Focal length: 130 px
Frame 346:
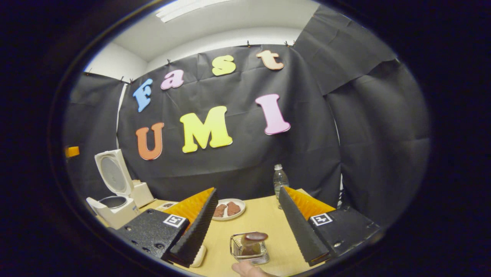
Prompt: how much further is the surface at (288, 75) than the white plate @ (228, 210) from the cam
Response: 29.7 centimeters

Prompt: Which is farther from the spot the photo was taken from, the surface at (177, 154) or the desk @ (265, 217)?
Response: The surface at (177, 154)

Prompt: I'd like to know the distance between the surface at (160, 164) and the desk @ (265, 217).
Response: 79.5 centimeters

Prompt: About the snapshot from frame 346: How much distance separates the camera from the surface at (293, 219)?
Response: 8.4 centimeters

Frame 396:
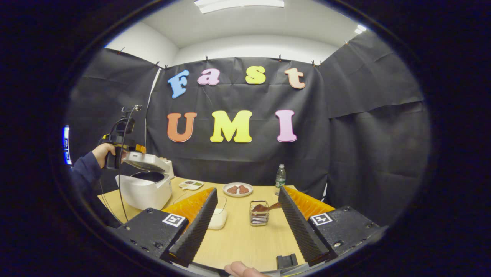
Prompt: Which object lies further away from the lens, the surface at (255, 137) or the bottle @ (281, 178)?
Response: The surface at (255, 137)

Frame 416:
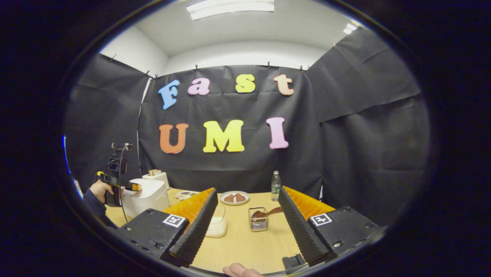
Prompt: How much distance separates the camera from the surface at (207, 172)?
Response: 98.2 centimeters

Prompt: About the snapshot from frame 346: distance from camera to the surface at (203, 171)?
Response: 74.1 centimeters

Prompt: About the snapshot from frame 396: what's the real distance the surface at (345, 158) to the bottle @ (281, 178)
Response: 58.5 centimeters

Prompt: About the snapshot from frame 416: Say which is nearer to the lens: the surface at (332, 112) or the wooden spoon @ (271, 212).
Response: The wooden spoon @ (271, 212)

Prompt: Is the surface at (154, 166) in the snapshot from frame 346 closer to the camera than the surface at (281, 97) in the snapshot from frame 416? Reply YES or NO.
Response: YES

